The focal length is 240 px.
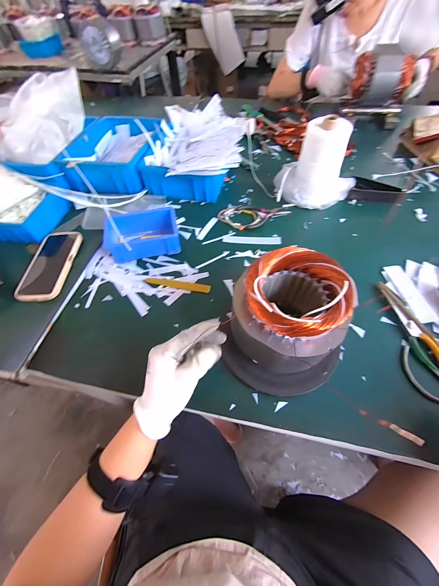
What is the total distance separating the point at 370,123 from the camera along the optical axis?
2.809 ft

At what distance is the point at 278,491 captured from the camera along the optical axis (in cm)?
88.3

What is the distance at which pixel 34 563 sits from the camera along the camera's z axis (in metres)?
0.24

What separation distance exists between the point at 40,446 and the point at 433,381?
4.654 feet

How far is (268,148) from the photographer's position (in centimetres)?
76.1

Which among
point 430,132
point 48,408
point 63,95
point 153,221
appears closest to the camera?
point 153,221

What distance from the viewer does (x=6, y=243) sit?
52.1 centimetres

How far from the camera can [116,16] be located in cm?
123.9

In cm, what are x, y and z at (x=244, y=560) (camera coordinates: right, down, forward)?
(3.2, 34.0, 30.1)

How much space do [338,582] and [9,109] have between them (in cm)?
114.5

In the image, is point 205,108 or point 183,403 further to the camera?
point 205,108

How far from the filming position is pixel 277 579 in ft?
0.95

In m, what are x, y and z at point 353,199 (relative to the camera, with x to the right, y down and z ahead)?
(0.340, -0.237, 0.598)

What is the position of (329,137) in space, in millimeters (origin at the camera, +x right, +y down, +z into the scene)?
(225, -319, 485)

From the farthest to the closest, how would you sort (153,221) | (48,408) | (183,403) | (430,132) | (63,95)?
1. (48,408)
2. (430,132)
3. (63,95)
4. (153,221)
5. (183,403)

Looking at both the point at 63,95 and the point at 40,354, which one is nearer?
the point at 40,354

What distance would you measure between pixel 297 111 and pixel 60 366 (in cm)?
114.0

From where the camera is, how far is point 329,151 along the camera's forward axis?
0.50m

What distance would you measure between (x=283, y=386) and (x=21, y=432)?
1314 mm

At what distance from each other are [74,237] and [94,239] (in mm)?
40

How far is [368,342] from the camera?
39.3 cm

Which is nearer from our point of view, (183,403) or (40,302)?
(183,403)

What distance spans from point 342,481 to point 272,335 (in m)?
0.99
